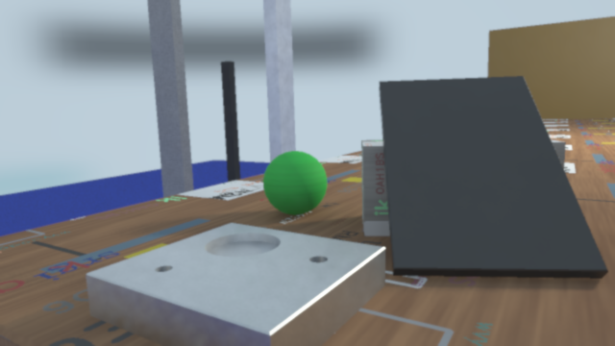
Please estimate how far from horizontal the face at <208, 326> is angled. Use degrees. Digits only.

90

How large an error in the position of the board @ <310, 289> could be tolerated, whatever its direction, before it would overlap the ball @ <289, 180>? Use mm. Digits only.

60

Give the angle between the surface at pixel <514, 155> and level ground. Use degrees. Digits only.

41

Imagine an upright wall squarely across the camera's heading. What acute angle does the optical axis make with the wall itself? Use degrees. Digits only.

81

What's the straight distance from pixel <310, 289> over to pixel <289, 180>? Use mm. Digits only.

137

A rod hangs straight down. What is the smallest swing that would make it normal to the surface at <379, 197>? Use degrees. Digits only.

90

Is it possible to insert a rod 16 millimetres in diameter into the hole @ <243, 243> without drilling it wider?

yes

